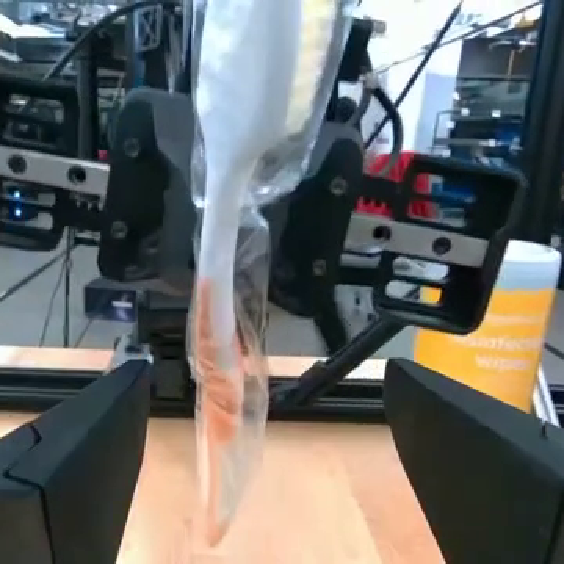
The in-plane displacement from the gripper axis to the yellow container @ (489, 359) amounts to 22 centimeters to the right and 14 centimeters down.
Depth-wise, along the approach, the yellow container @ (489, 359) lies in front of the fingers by 28 centimeters.
